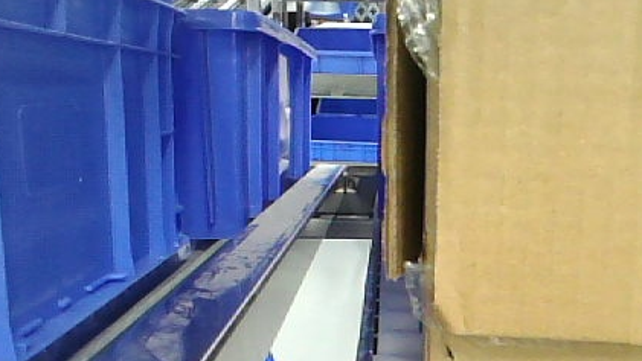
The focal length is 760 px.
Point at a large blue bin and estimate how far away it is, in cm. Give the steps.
Pixel: (227, 51)
Endpoints: (243, 11), (243, 226)
Size in the image = 226 - 11 = 215 px
Actual size ≈ 16.2 cm
Distance = focal length × actual size / size in the image = 760 × 16.2 / 215 = 57.3 cm
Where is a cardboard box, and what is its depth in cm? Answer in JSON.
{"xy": [629, 156], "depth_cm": 24.7}
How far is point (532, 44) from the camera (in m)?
0.24
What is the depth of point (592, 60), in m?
0.24
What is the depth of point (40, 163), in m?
0.33
